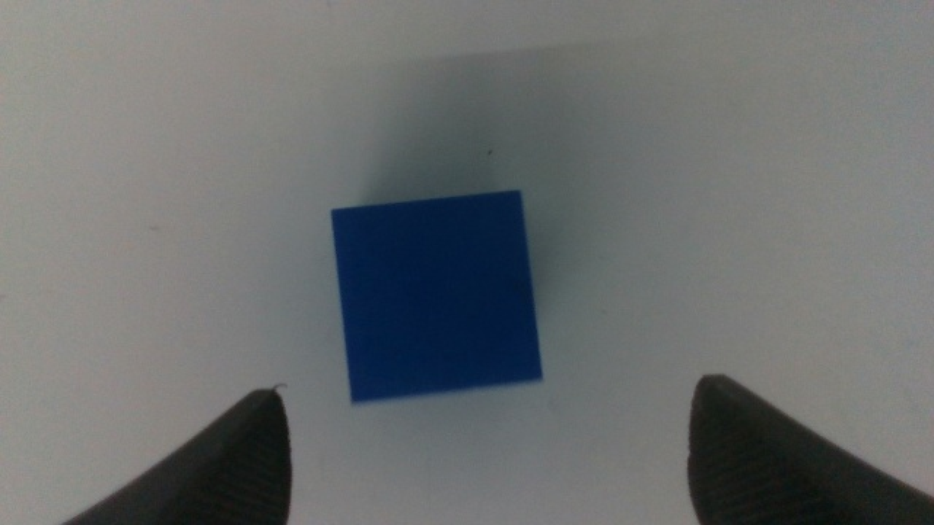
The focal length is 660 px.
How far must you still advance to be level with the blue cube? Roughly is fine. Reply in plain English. It's 6 cm.
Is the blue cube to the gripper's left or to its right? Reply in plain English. I'd say left.
